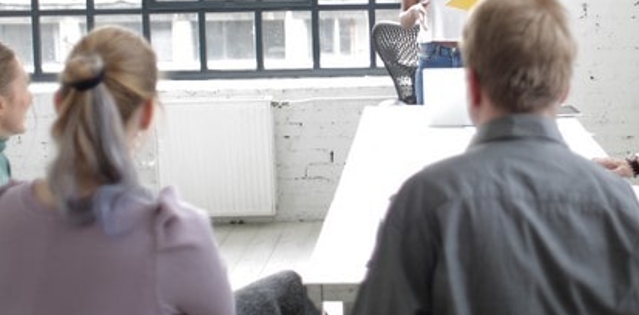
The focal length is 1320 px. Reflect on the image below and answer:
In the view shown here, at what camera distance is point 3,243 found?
2271 mm

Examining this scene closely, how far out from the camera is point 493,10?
2042 millimetres

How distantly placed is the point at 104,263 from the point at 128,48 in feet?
1.27

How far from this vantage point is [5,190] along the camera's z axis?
2.34 metres

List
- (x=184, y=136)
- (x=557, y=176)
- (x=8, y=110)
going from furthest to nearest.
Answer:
(x=184, y=136), (x=8, y=110), (x=557, y=176)

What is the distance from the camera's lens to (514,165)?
6.58 feet

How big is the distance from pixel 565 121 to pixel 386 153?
0.92 m

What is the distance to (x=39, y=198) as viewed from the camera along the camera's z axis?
2262mm

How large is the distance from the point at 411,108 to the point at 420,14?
55 cm

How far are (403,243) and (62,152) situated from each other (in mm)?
606

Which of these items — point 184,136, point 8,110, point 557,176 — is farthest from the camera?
point 184,136

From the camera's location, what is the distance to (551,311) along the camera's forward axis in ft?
6.59

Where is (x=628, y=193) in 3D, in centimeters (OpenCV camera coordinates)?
(49, 6, 206)

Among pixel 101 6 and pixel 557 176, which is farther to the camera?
pixel 101 6

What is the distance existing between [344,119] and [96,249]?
4.57m

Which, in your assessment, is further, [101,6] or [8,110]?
[101,6]

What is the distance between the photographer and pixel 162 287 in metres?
2.20

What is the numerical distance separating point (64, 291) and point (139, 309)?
0.41ft

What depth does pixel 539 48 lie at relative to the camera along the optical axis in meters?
2.02

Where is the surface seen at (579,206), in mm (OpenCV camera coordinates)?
(397, 75, 1999)

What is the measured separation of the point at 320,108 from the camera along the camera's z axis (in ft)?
22.0

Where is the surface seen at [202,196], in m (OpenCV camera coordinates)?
(-0.58, 0.20, 6.73)

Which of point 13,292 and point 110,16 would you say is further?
point 110,16
